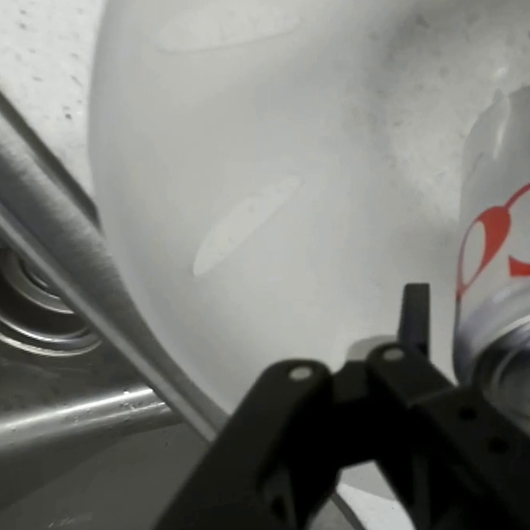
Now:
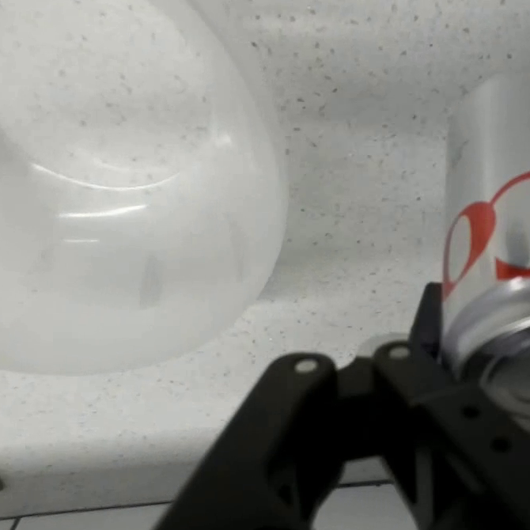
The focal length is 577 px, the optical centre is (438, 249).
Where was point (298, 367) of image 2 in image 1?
on the gripper
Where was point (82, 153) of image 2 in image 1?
hidden
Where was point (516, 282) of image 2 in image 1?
moved
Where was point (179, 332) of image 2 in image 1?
out of view
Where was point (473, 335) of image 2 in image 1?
moved
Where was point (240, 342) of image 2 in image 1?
out of view
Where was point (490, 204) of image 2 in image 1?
moved
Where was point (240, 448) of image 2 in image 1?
on the gripper
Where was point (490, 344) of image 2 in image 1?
moved
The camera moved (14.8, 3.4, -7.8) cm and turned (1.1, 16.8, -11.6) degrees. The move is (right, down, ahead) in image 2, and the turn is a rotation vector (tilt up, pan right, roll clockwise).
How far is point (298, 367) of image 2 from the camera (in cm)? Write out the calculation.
Same point in image 1: it moves with the camera, so can't triangulate
Depth ≈ 11.7 cm
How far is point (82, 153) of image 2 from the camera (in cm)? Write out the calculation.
Same point in image 1: hidden, so can't triangulate
Depth ≈ 29.0 cm
